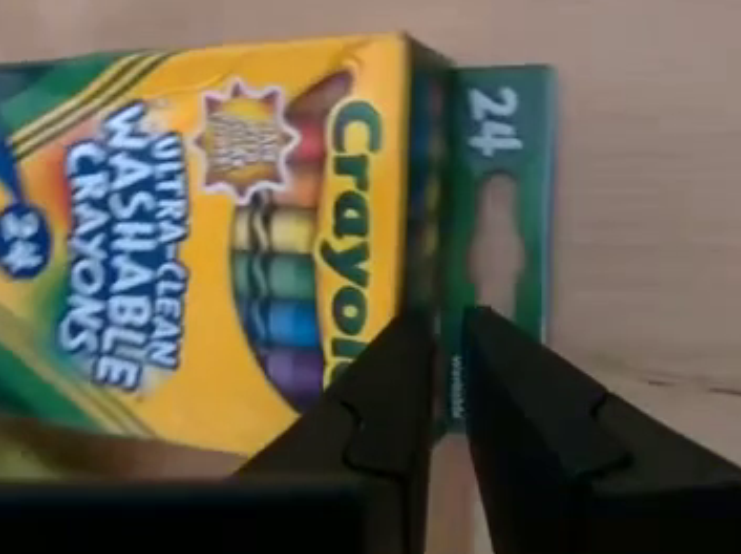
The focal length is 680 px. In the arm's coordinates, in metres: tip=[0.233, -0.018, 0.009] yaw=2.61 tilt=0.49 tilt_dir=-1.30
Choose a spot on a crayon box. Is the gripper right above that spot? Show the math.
Crayon box: pixel (213, 225)
Where the gripper would land: (488, 312)
Offset right in the image ≈ -0.042 m
Offset up in the image ≈ 0.017 m
Image right, in the arm's axes = (cos(yaw), sin(yaw)) = (cos(2.61), sin(2.61)) = (-0.862, 0.507)
Image up, in the arm's axes = (-sin(yaw), cos(yaw)) = (-0.507, -0.862)
Move = offset right * image right + offset up * image up = -0.042 * (-0.862, 0.507) + 0.017 * (-0.507, -0.862) = (0.028, -0.036) m
Goal = tip + move = (0.233, -0.018) + (0.028, -0.036) = (0.261, -0.054) m
Length of the move = sqrt(0.028^2 + (-0.036)^2) = 0.046 m
Lined up (within 0.02 m)? 0.046 >= 0.02, so no
